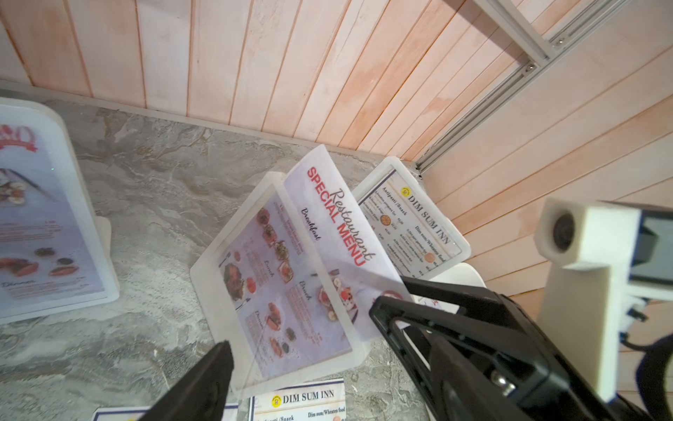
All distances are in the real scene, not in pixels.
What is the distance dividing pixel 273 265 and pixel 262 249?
18 millimetres

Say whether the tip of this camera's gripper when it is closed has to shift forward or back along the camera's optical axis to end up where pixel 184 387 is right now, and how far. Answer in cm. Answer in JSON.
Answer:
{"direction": "back", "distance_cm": 2.5}

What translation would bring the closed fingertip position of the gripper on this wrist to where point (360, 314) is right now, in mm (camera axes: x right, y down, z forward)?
(22, 17, 77)

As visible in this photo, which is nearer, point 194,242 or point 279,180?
point 279,180

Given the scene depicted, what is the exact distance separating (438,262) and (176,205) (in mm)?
389

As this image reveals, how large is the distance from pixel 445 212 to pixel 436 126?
0.824 ft

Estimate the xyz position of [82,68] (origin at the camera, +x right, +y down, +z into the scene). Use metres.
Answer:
(-0.361, -0.200, 0.343)

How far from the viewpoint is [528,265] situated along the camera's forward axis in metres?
0.58

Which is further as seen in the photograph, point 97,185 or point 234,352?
point 97,185

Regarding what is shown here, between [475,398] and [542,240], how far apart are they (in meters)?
0.11

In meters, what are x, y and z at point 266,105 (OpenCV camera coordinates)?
(-0.132, -0.210, 0.485)

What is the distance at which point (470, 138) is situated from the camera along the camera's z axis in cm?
68.5

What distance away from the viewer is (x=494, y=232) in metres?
0.64

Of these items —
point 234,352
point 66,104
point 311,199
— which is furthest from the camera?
point 66,104

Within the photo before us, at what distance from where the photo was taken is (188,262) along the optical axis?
13.02 inches

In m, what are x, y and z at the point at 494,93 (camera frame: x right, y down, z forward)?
(0.431, -0.301, 0.620)

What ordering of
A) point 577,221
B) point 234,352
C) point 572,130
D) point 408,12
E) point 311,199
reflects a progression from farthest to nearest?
1. point 572,130
2. point 408,12
3. point 234,352
4. point 311,199
5. point 577,221

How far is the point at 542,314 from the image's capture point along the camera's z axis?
143 mm

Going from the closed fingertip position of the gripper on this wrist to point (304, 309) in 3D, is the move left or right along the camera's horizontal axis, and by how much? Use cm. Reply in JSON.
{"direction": "left", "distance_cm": 2.3}

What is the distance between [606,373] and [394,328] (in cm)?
9.5

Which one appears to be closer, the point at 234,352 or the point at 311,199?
the point at 311,199

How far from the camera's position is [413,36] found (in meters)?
0.46

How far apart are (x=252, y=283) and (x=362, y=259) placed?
0.414ft

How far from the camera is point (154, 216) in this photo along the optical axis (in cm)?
33.4

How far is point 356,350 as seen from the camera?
0.573 feet

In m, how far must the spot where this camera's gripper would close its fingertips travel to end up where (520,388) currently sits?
0.10

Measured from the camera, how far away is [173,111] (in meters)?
0.44
